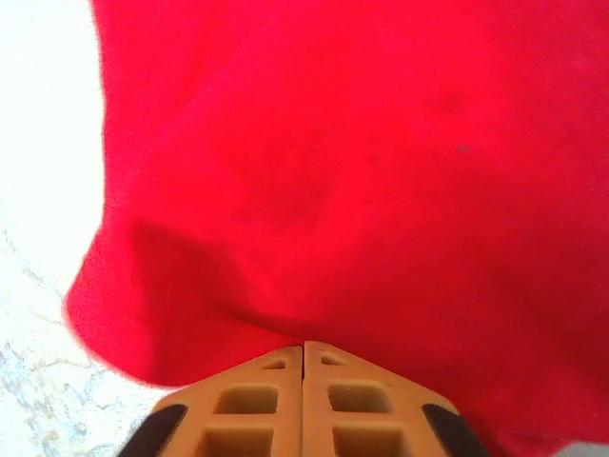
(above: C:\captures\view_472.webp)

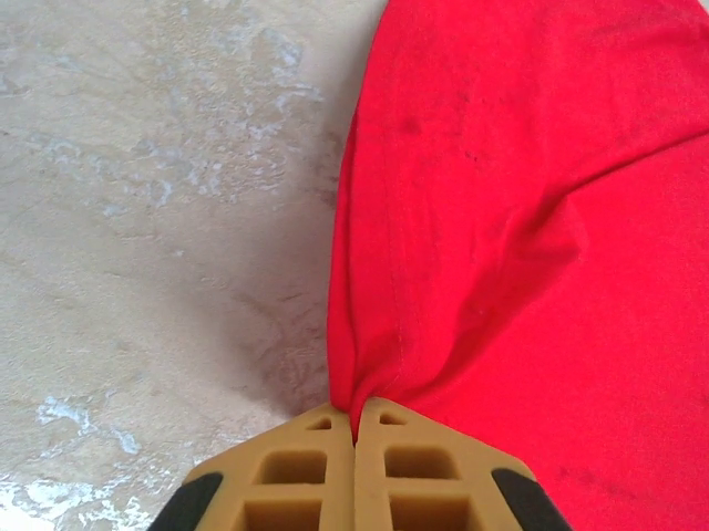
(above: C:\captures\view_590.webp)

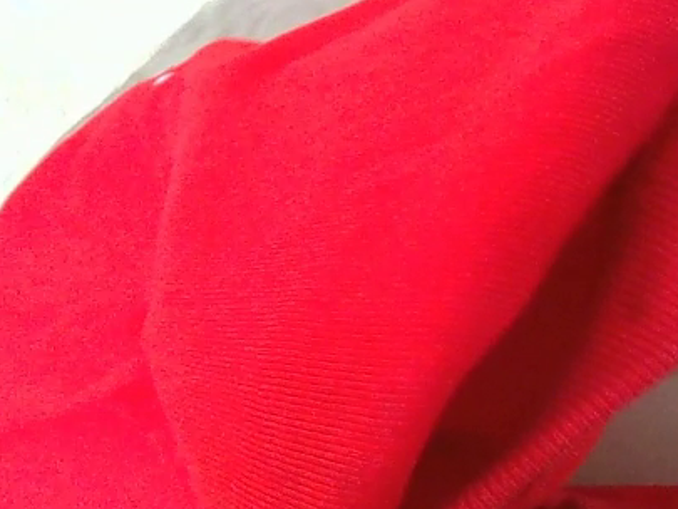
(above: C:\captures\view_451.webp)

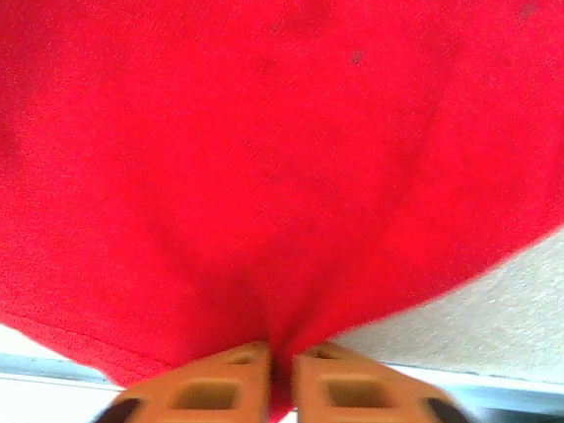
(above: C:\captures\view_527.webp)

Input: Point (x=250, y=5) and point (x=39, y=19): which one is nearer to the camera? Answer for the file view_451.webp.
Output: point (x=250, y=5)
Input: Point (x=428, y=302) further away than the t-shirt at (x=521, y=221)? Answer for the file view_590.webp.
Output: no
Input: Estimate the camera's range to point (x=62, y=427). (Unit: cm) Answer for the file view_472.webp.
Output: 14.2 cm
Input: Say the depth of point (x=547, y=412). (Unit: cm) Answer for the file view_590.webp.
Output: 23.1 cm
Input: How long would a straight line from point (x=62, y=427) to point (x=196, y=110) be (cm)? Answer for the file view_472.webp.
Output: 13.3 cm
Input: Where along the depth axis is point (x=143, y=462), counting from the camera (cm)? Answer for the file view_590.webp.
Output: 16.9 cm
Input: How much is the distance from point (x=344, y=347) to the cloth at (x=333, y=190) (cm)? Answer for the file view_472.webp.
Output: 3.9 cm
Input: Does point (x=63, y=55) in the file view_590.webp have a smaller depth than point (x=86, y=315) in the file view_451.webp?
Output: yes
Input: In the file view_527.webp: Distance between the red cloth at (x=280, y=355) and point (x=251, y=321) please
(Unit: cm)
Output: 1.0 cm
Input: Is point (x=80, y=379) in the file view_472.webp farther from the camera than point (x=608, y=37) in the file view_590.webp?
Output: no
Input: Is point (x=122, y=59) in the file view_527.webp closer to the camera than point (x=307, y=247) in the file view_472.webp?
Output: yes
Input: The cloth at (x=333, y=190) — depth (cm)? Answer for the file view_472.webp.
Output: 8.8 cm
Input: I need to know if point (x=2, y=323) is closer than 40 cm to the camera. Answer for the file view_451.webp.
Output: yes
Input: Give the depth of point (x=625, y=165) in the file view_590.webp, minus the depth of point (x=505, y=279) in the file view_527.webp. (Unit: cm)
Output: 19.1 cm
